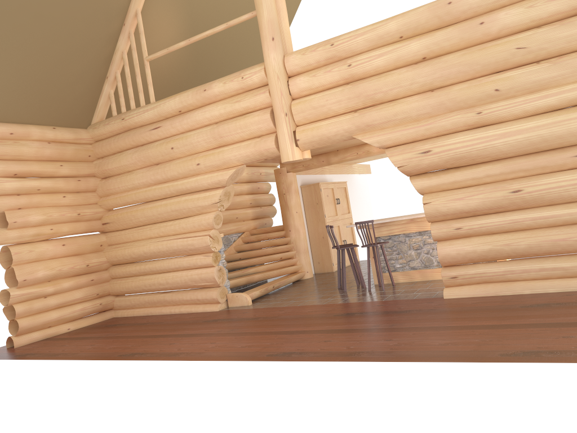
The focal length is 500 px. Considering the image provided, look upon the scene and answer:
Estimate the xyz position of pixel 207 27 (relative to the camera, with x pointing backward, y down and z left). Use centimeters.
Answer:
(-1284, -486, 208)

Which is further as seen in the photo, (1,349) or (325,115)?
(1,349)

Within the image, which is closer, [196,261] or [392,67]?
[392,67]

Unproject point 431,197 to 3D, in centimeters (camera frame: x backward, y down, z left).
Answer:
(-772, -29, -222)

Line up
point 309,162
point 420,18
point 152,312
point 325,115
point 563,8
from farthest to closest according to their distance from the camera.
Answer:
1. point 309,162
2. point 152,312
3. point 325,115
4. point 420,18
5. point 563,8

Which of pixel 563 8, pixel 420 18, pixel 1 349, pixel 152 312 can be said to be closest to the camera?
pixel 563 8

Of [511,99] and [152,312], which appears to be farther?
[152,312]

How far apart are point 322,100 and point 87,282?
656 cm

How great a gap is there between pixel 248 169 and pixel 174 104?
3764 mm

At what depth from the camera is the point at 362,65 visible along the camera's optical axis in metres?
8.17

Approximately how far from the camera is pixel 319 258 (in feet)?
44.2

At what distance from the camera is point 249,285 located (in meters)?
13.2

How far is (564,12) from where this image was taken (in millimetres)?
6746

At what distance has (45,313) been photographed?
10.2m

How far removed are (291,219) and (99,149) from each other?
16.0ft

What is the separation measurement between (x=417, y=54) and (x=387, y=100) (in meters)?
0.83

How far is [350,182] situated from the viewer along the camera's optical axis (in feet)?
54.5

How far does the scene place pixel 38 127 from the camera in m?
10.5

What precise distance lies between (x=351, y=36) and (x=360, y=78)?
2.24 ft

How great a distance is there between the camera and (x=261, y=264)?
492 inches

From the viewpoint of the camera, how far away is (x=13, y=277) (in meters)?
10.1

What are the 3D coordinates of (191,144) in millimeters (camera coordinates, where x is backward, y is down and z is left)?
(-10023, -1452, 1938)

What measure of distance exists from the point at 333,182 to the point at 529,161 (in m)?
7.26
